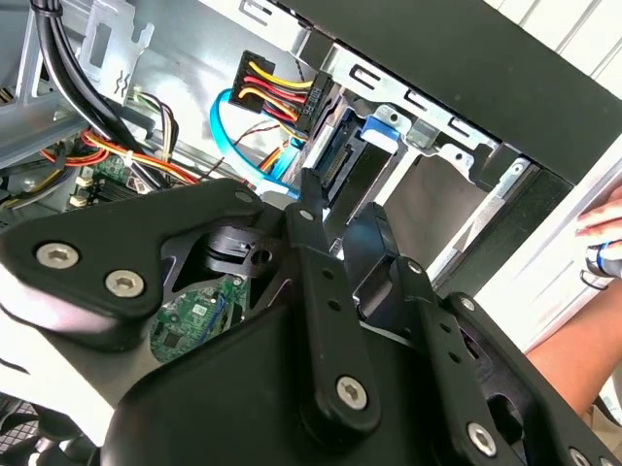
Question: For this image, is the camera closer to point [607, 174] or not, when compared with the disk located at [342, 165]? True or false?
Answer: false

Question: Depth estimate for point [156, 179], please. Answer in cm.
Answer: 26.3 cm from the camera.

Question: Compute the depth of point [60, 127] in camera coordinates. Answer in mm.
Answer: 260 mm.

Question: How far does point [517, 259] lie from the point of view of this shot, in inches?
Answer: Looks like 15.4 in.

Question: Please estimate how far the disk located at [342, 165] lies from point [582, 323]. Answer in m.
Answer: Just about 0.402 m.

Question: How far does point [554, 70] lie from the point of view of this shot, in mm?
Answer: Point [554, 70] sits about 144 mm away.

